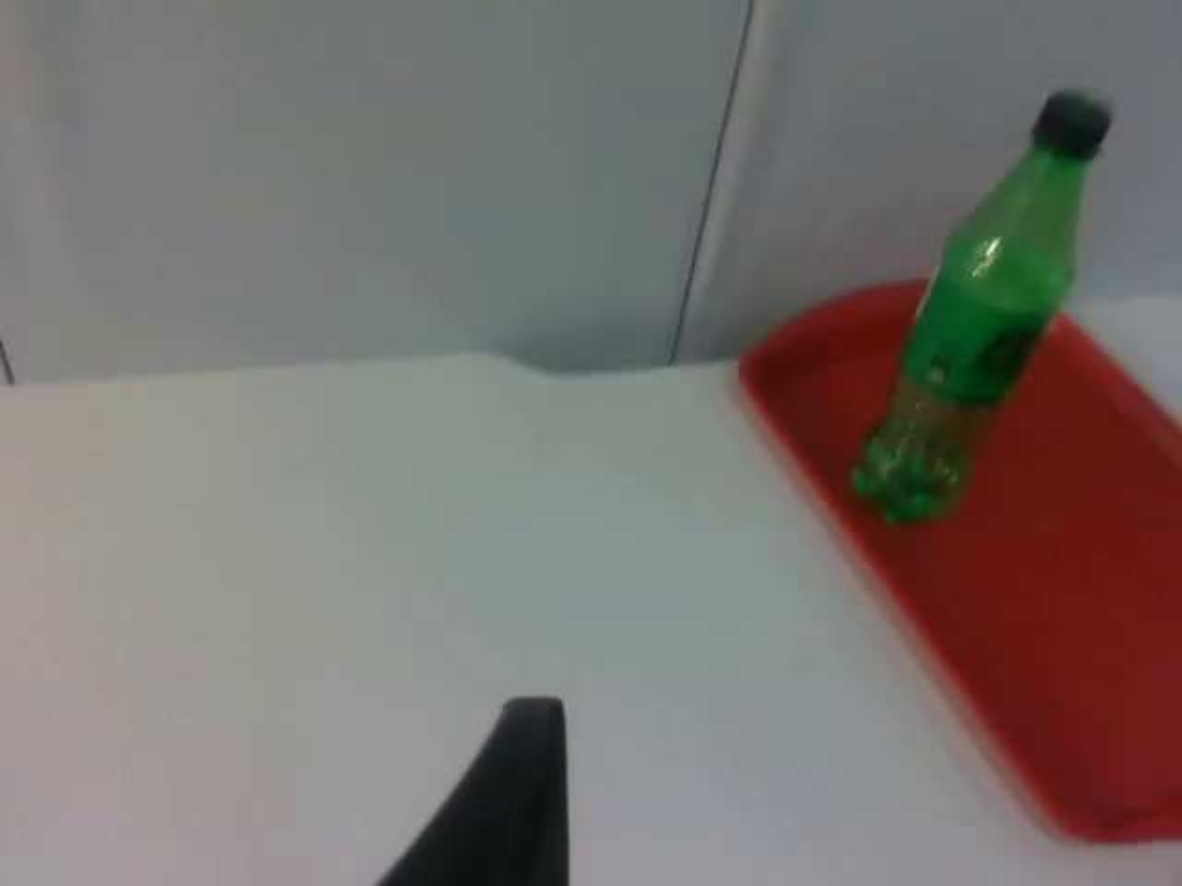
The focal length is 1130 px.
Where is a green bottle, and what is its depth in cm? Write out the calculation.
Pixel: (961, 333)
Endpoints: (895, 524), (1082, 93)
Size in pixels = √((1082 − 895)² + (524 − 93)²) = 470 px
Actual size ≈ 25.4 cm
Depth = focal length × actual size ÷ size in pixels = 1130 × 25.4 ÷ 470 = 61.1 cm
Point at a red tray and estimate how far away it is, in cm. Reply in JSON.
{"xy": [1053, 611], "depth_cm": 63.2}
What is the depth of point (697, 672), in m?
0.57
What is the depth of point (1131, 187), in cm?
76.0
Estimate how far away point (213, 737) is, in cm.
51.6
